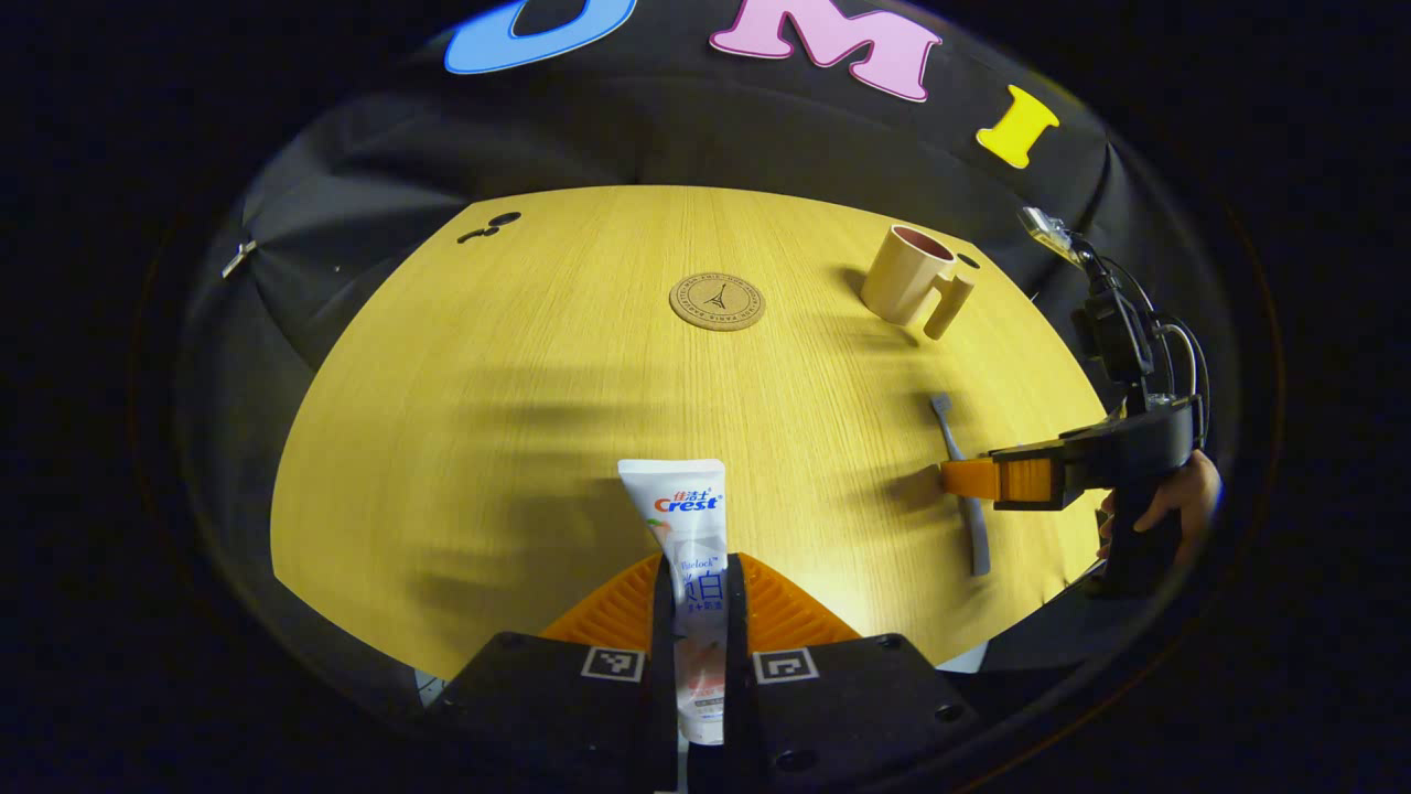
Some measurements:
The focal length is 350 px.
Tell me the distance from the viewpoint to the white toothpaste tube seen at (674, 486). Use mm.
115mm
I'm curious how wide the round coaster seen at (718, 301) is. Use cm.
8.9cm
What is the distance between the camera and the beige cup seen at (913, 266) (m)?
0.270m
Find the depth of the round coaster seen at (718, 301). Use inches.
12.5in
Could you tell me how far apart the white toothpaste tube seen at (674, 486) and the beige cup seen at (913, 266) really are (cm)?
31.8cm
